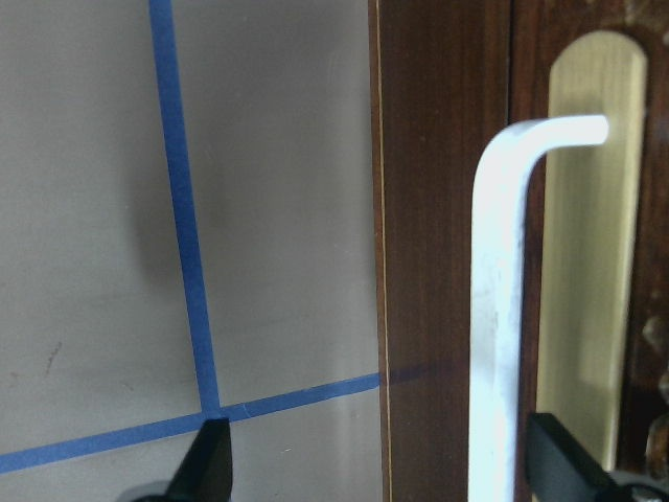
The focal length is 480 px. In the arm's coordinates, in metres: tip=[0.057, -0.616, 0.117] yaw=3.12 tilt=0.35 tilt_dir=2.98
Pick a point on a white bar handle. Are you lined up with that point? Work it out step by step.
White bar handle: at (514, 151)
Going straight down, the gripper lands at: (287, 324)
Offset right in the picture ~ 0.023 m
Offset up in the picture ~ 0.088 m
Picture right, in the arm's axes = (cos(yaw), sin(yaw)) = (cos(3.12), sin(3.12)) = (-1.000, 0.022)
Picture up, in the arm's axes = (-sin(yaw), cos(yaw)) = (-0.022, -1.000)
Move = offset right * picture right + offset up * picture up = 0.023 * (-1.000, 0.022) + 0.088 * (-0.022, -1.000) = (-0.025, -0.087) m
Target = tip + move = (0.057, -0.616) + (-0.025, -0.087) = (0.032, -0.703) m
Length of the move = sqrt((-0.025)**2 + (-0.087)**2) = 0.091 m
Lined up (within 0.02 m)? 0.091 >= 0.02, so no
